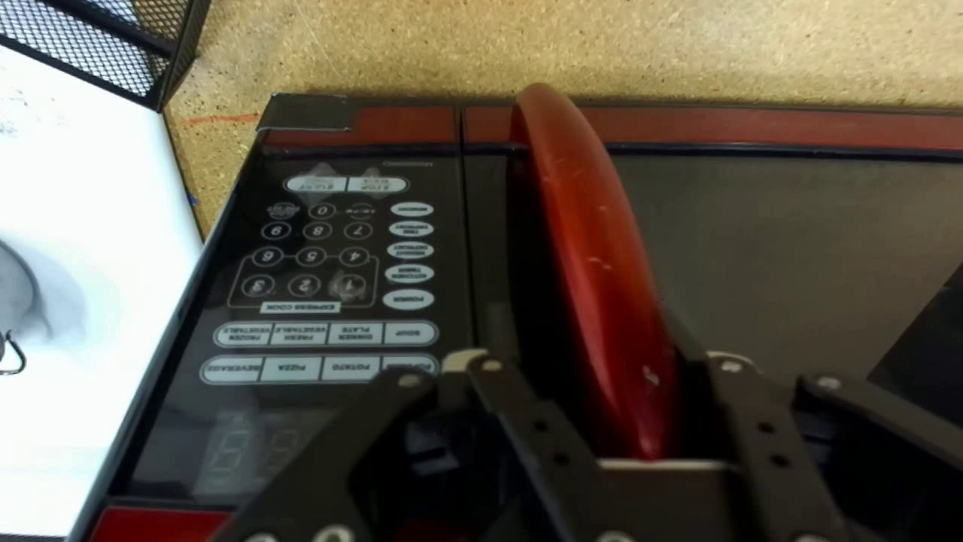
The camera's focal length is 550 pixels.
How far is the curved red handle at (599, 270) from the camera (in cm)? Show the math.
Physical span ≈ 2.4 cm
Endpoints: (561, 281), (646, 257)
Apparent span = √((646 − 561)² + (281 − 257)²) = 88 px
Depth = focal length × physical span ÷ apparent span = 550 × 2.4 ÷ 88 = 15.0 cm
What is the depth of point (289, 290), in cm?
19.4
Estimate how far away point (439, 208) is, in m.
0.228
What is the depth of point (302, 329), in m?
0.182
